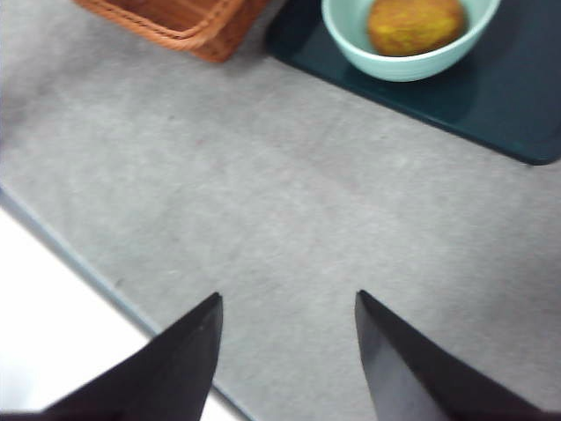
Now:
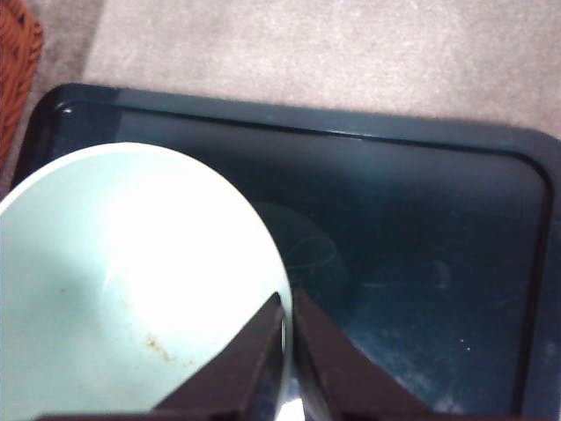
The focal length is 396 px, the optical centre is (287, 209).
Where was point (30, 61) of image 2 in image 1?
out of view
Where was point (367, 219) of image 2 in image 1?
[524, 12]
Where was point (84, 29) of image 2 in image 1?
out of view
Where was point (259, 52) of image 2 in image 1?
out of view
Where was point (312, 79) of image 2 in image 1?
out of view
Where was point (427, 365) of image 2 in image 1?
[535, 78]
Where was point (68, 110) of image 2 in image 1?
out of view
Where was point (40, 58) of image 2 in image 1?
out of view
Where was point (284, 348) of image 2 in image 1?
on the gripper
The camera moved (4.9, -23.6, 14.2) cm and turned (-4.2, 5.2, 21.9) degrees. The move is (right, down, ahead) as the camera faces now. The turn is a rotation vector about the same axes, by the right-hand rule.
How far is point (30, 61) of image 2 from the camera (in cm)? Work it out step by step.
In image 1: out of view, so can't triangulate
Depth by eye ≈ 22.7 cm
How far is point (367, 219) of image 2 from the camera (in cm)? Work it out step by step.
In image 1: (524, 12)
Lens distortion: small
With the camera's turn undone = (524, 12) rotated by (4.2, -5.2, -21.9) degrees = (393, -86)
Parallax in y = -86 − 219 = -305 px
Pixels from centre = -86 − 209 = -295 px
Depth = (focal length × move down − pixels from centre × move ahead) / parallax = (396 × (-23.6) − (-295) × 14.2) / (-305) = (-9345.6 − (-4189)) / (-305) = -5156.6 / (-305) = 16.9 cm
